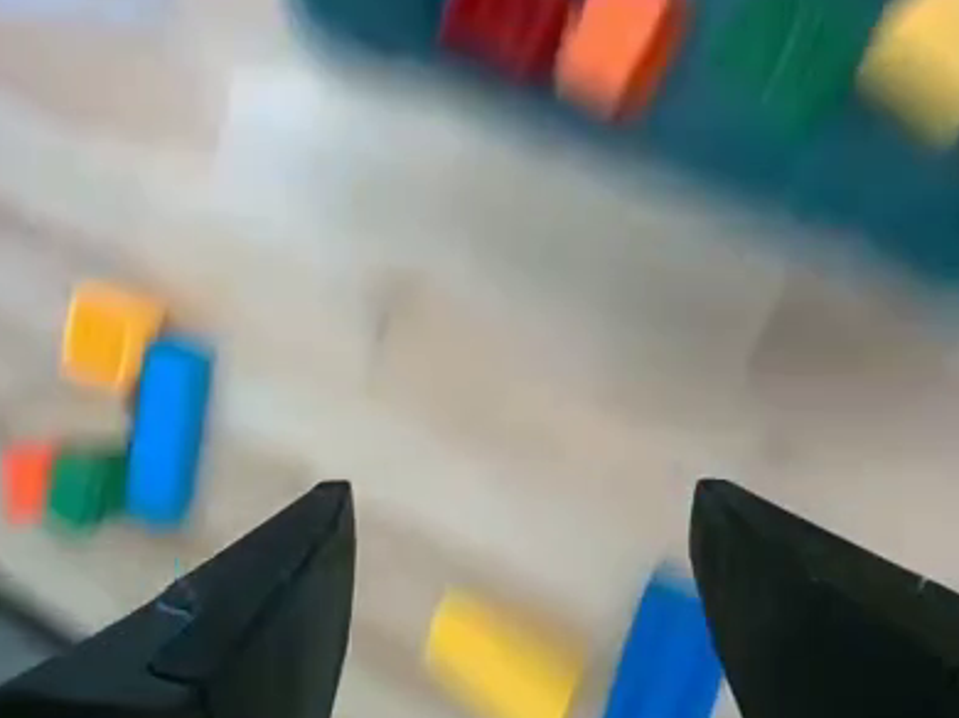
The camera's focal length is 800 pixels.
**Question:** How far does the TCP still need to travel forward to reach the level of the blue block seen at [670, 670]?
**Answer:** The axial distance from the jaws to the blue block seen at [670, 670] is 11.1 centimeters.

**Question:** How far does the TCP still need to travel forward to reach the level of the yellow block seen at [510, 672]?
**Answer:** The axial distance from the jaws to the yellow block seen at [510, 672] is 13.2 centimeters.

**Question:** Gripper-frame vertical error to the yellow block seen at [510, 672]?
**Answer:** For the arm to point straight at the yellow block seen at [510, 672], its up/down shift in the gripper's own frame is 13.8 centimeters down.

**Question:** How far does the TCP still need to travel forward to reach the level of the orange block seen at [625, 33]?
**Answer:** The axial distance from the jaws to the orange block seen at [625, 33] is 14.1 centimeters.

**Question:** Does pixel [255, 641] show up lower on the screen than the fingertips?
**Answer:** Yes.

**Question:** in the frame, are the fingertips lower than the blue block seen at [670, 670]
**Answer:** No.

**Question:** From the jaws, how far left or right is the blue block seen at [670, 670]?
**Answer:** Seen from the wrist camera, the blue block seen at [670, 670] is offset from the fingertips by 5.5 centimeters right.

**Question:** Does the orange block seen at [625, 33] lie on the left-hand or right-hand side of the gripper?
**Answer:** Aligning the TCP with the orange block seen at [625, 33] requires a shift to the right.

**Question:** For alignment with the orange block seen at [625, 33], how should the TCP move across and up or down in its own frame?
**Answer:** The sideways and vertical offset from the gripper's axis to the orange block seen at [625, 33] is 3.3 centimeters right and 6.9 centimeters up.

